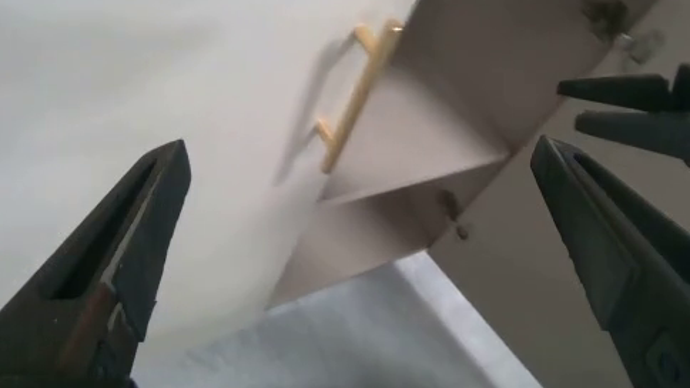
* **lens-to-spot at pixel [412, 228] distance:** 89.9 cm
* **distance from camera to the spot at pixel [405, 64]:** 76.0 cm
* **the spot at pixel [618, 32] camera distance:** 56.1 cm
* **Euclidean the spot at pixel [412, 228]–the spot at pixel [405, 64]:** 31.3 cm
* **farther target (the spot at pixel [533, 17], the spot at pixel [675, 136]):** The spot at pixel [533, 17]
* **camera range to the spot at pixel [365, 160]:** 59.5 cm
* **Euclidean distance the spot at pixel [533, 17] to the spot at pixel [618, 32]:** 12.2 cm
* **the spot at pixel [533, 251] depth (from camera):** 74.7 cm
